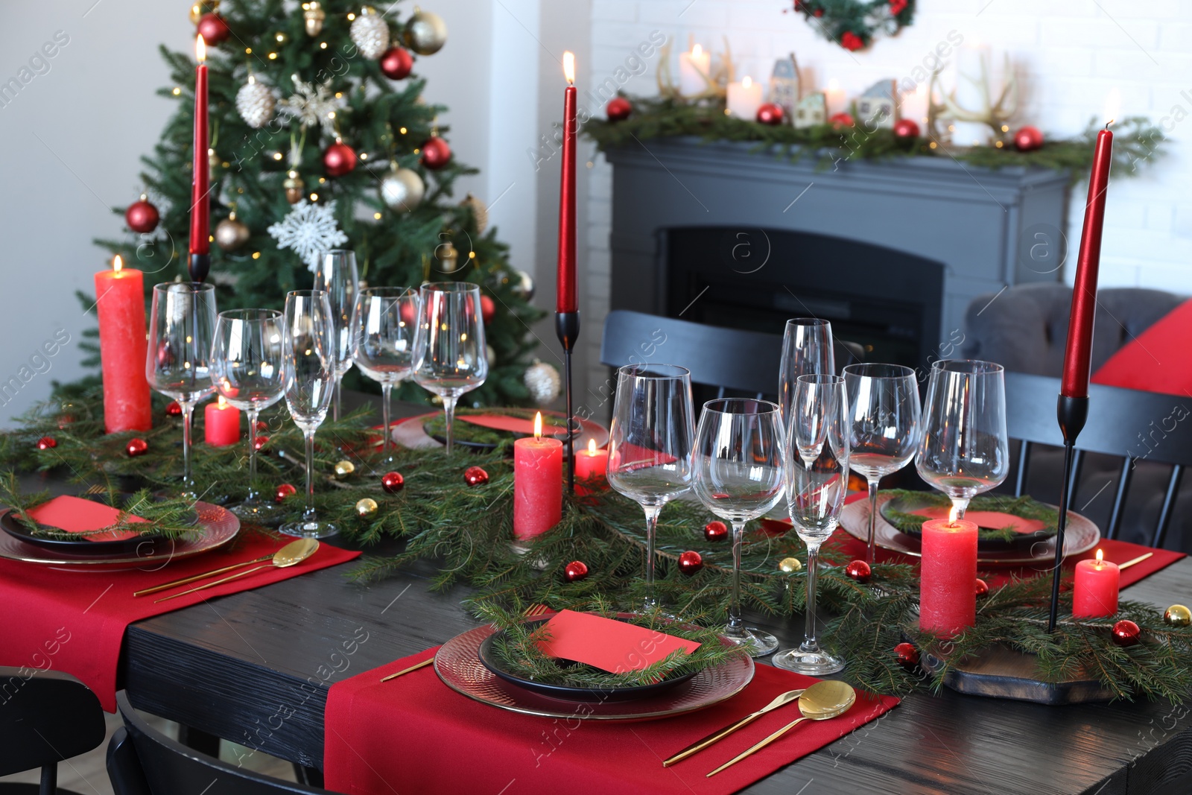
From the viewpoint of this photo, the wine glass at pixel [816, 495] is 174 centimetres away.
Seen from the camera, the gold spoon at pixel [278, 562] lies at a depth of 205 centimetres.
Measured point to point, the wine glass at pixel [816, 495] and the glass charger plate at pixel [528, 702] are 31 centimetres apart.
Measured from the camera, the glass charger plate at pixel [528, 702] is 168 centimetres away.
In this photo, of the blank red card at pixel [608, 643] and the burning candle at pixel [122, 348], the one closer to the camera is the blank red card.
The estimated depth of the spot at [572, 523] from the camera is 205 centimetres.
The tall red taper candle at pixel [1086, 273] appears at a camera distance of 172 centimetres.
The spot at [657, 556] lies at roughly 203 centimetres from the camera.
